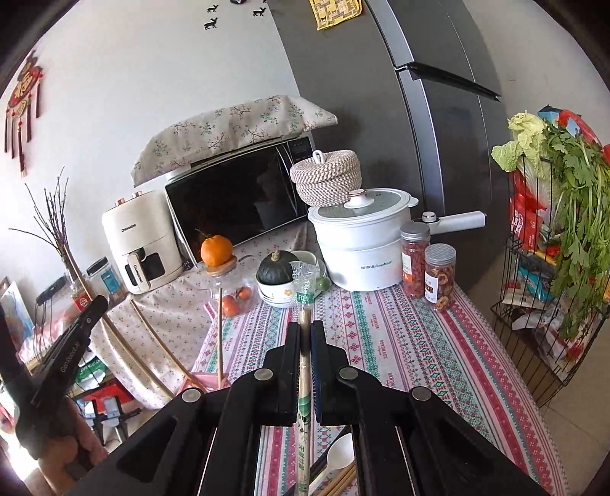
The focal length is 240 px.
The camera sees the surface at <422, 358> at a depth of 32.4 centimetres.
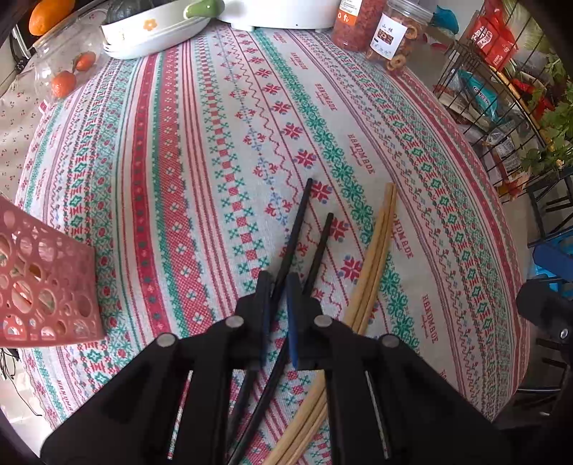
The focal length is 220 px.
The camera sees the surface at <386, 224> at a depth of 13.9 centimetres.
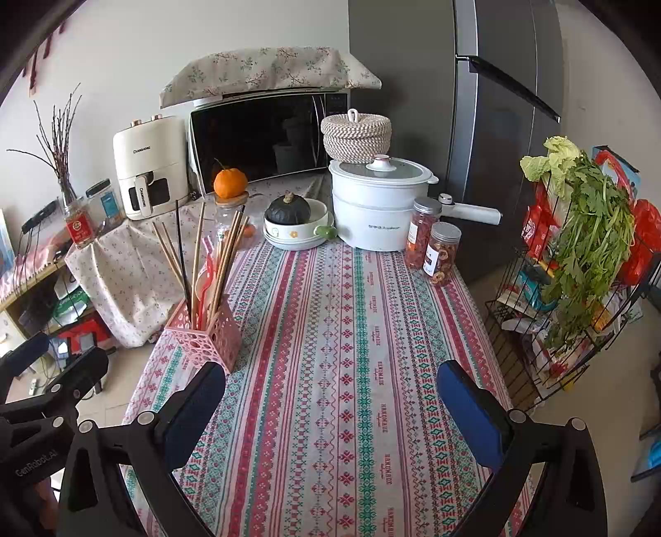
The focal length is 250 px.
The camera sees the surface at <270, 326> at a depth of 42.0 centimetres.
